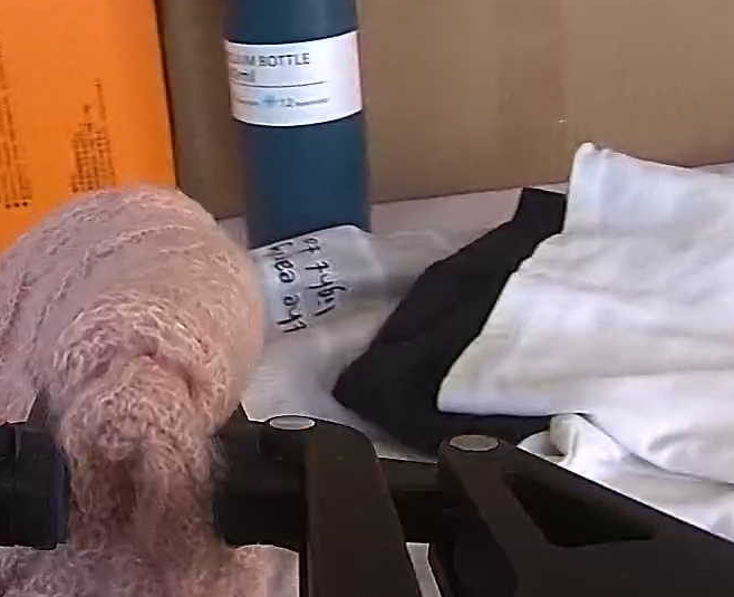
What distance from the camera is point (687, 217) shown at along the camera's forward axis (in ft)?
1.178

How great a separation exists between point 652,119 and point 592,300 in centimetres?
24.8

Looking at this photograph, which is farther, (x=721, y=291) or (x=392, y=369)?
(x=721, y=291)

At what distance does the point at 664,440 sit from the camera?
0.248m

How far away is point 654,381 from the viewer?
0.866ft

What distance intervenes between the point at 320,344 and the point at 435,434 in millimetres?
60

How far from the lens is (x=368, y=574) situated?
7.1 cm

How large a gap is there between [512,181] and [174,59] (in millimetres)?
220

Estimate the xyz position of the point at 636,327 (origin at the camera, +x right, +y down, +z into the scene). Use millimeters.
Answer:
(103, 13, 306)

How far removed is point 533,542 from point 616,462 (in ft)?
0.605

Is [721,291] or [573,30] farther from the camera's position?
[573,30]

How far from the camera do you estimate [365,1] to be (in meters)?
0.439

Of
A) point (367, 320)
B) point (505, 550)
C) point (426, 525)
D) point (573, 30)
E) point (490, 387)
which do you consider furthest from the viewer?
point (573, 30)

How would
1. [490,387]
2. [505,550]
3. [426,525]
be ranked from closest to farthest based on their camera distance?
1. [505,550]
2. [426,525]
3. [490,387]

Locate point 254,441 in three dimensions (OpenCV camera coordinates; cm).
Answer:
(-1.4, 1.9, 10.7)

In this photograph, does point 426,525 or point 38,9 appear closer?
point 426,525

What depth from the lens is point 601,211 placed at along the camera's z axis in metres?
0.383

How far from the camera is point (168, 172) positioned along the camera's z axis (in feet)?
1.451

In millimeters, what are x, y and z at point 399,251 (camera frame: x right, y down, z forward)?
(15, -21, 385)

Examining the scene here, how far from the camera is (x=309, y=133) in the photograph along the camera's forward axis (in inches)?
15.06

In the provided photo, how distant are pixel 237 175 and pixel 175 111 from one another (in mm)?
50

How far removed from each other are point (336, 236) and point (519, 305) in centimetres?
11.0

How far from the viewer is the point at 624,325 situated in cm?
30.6
